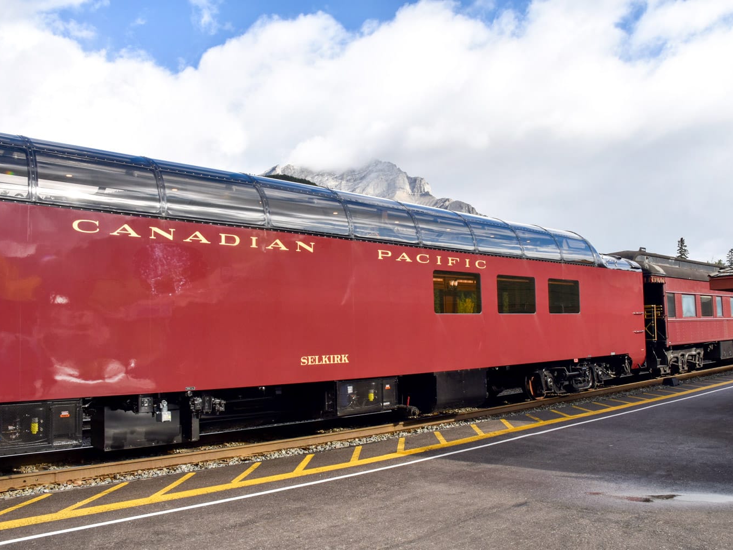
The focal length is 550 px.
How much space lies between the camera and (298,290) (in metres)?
8.69

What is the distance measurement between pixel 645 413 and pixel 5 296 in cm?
1176

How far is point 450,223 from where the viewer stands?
1116 cm

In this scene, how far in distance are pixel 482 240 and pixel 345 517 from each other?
7.19m

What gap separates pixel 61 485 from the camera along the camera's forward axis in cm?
682

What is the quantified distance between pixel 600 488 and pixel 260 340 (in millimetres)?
4872

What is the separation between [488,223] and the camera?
12.0m

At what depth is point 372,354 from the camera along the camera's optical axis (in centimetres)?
956

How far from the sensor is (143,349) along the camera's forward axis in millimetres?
7157

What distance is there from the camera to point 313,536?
207 inches

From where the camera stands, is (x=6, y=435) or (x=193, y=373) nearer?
(x=6, y=435)

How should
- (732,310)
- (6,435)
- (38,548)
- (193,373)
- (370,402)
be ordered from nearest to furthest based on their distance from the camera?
(38,548) → (6,435) → (193,373) → (370,402) → (732,310)

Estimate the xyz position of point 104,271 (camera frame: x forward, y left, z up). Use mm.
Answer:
(6947, 3315, 38)

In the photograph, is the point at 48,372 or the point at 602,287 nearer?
the point at 48,372

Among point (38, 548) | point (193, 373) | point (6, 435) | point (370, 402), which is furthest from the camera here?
point (370, 402)

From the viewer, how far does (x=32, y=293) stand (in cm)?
642

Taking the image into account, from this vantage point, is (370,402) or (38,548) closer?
(38,548)

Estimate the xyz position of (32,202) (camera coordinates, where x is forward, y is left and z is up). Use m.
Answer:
(6.54, 4.00, 0.86)

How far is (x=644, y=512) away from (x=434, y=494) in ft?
7.18

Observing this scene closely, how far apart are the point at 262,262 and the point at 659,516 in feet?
19.2

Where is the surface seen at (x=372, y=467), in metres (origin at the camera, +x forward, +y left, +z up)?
(7.72, -0.08, -2.67)

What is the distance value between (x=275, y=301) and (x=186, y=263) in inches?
58.1

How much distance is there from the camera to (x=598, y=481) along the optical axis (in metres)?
6.94
